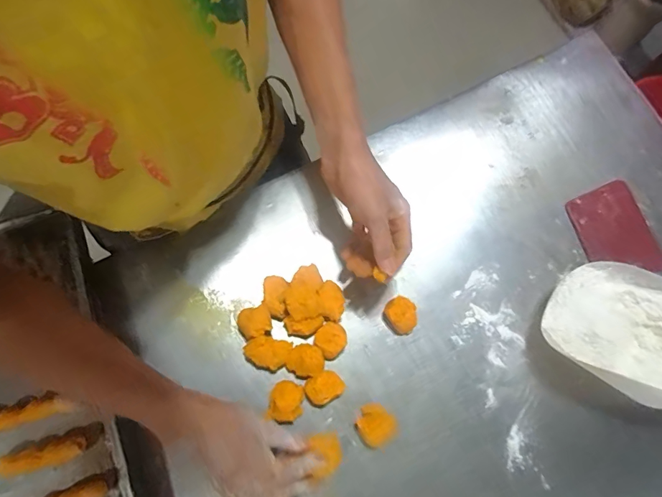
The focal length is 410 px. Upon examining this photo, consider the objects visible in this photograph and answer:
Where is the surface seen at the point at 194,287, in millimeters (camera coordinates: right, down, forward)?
(-175, 50, 523)

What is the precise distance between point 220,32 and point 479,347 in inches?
17.36

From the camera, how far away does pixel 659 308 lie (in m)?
0.474

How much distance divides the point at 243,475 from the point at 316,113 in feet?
1.176

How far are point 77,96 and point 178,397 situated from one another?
277mm

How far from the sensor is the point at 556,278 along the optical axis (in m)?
0.529

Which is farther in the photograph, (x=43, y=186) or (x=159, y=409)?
(x=159, y=409)

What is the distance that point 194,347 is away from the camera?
1.654 feet

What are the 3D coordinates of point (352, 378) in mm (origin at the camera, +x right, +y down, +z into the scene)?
(26, 160, 496)

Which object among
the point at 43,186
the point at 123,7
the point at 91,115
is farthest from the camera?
the point at 43,186

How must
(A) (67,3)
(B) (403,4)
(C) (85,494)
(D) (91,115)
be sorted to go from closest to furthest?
1. (A) (67,3)
2. (D) (91,115)
3. (C) (85,494)
4. (B) (403,4)

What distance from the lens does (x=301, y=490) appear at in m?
0.435

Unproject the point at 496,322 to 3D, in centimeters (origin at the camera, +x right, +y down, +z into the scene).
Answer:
(21.1, 9.4, 51.4)

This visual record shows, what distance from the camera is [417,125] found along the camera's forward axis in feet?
1.895

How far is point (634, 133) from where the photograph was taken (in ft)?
1.901

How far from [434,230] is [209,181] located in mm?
297

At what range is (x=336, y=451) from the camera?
46.3 cm

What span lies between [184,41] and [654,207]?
0.611 metres

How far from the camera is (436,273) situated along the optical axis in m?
0.530

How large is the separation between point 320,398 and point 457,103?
443mm

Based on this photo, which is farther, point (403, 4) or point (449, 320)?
point (403, 4)

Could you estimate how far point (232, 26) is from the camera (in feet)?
0.937
